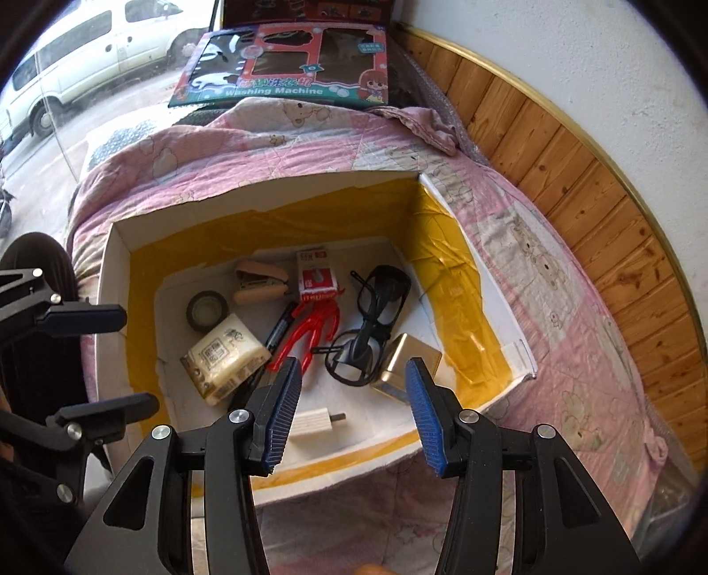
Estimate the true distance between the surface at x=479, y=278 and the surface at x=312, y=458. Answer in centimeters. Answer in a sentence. The distance of the surface at x=479, y=278 from the surface at x=312, y=458 is about 21.6 cm.
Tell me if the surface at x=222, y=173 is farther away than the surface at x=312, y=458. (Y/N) Y.
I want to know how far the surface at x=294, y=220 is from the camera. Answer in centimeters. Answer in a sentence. The camera sees the surface at x=294, y=220 at a depth of 25.0 cm.
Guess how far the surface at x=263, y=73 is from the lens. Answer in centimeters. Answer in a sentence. The camera sees the surface at x=263, y=73 at a depth of 42.1 cm.
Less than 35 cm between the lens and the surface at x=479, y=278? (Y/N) Y.
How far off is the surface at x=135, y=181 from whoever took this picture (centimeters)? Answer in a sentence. Relative to the camera, the surface at x=135, y=181 sits at a depth of 31.6 cm.
